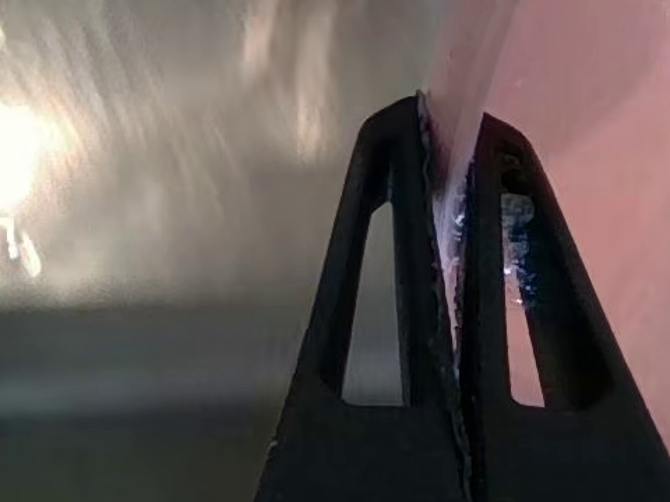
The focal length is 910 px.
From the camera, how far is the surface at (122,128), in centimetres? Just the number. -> 38.2
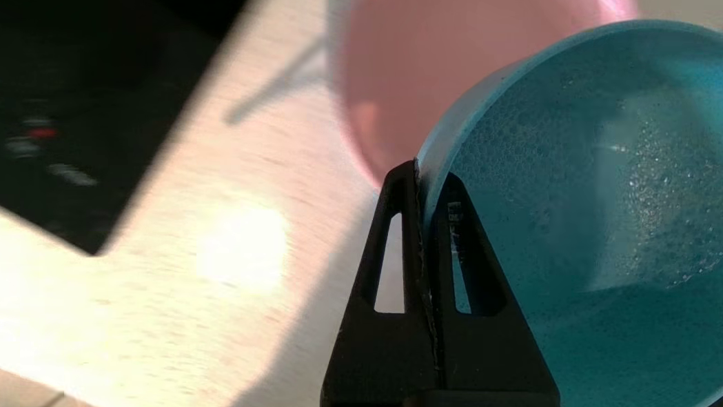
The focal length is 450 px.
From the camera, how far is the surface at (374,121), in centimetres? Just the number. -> 30.3
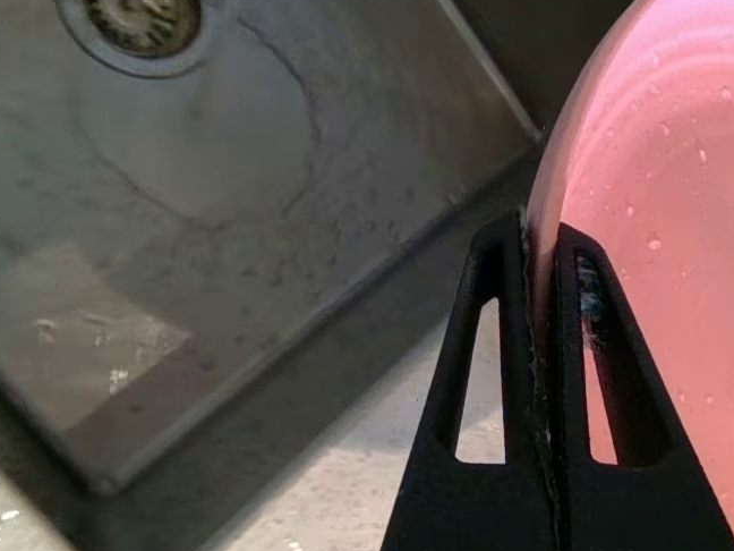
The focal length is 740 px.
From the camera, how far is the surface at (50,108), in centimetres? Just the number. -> 52.4
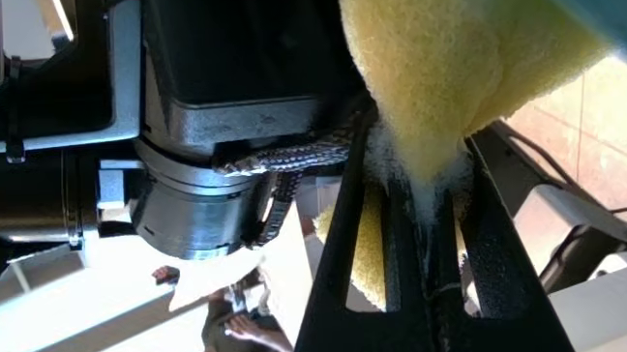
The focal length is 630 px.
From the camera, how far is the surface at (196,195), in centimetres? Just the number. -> 21.8
